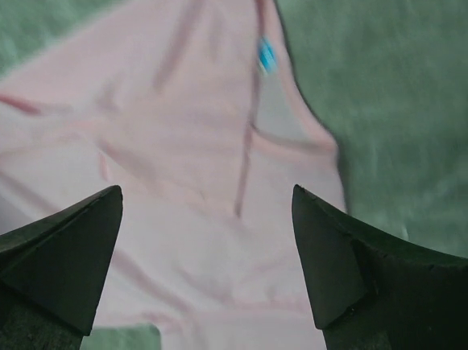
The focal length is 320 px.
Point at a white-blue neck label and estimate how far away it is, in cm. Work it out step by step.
Position in the image: (265, 55)
Opposite edges: (263, 36), (270, 72)
Span in the image = √((270 - 263)² + (72 - 36)²) = 37 px
Physical span ≈ 3.1 cm
Depth = focal length × physical span / span in the image = 320 × 3.1 / 37 = 26.8 cm
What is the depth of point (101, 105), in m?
0.338
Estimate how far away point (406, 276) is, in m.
0.058
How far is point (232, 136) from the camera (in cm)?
28.3
